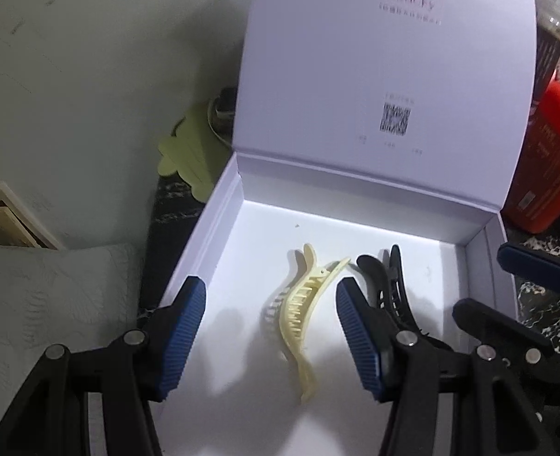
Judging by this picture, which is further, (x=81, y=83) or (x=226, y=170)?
(x=81, y=83)

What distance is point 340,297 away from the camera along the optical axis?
0.119 m

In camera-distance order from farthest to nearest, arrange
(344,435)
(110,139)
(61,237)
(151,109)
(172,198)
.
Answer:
(61,237) > (110,139) > (151,109) > (172,198) > (344,435)

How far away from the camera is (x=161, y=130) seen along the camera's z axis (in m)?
0.359

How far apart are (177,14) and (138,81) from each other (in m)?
0.102

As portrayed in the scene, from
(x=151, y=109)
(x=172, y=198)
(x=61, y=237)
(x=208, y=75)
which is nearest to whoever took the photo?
(x=172, y=198)

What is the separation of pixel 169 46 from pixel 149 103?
8.7 cm

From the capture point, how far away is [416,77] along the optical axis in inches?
6.13

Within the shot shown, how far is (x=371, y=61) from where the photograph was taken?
0.518ft

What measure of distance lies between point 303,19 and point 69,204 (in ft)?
1.816

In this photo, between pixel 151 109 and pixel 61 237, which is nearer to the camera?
pixel 151 109

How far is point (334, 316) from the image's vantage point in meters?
0.198

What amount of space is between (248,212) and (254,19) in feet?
0.511

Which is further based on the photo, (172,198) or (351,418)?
(172,198)

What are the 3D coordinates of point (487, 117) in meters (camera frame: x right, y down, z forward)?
(0.151, -0.075, 0.154)

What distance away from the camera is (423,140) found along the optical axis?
17.4 cm

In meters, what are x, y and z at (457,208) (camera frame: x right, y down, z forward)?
(0.139, -0.012, 0.193)

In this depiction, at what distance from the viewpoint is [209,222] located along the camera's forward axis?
18.8 cm

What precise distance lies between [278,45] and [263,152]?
0.257ft

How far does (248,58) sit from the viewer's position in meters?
0.173

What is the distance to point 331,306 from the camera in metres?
0.202

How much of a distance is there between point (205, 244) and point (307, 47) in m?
0.149

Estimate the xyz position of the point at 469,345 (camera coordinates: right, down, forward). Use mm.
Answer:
(150, 97, 176)
